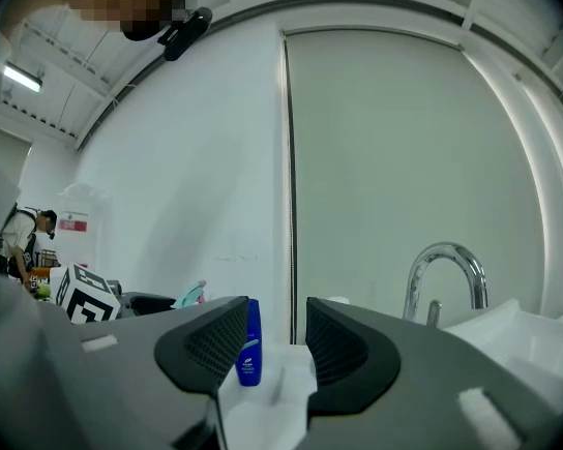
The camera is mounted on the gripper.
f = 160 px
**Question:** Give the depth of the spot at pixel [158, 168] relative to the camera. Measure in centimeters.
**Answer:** 48.3 cm

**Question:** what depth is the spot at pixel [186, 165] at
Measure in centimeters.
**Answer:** 44.3 cm

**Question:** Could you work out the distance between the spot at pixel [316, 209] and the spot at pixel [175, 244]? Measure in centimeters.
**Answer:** 43.4 cm

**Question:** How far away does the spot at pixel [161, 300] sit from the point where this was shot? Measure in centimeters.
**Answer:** 23.6 cm

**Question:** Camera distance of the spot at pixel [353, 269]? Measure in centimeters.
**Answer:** 41.8 cm

